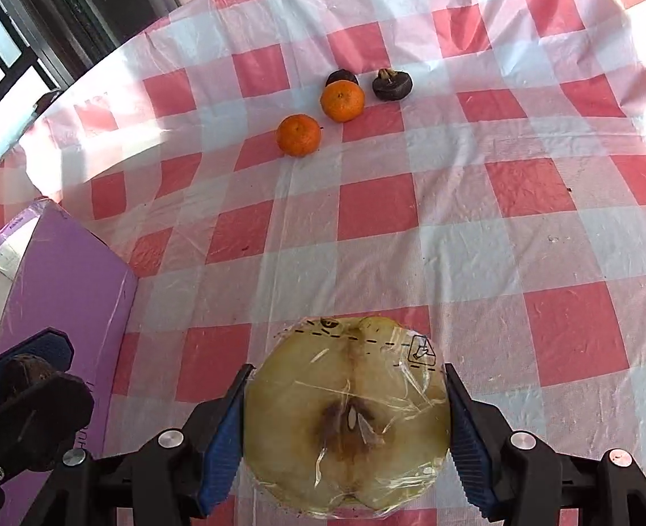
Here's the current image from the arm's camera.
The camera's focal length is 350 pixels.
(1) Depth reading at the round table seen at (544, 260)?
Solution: 175 mm
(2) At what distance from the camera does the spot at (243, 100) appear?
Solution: 349 mm
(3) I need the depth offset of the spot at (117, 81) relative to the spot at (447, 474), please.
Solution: 178 mm
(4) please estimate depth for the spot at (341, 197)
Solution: 256 mm
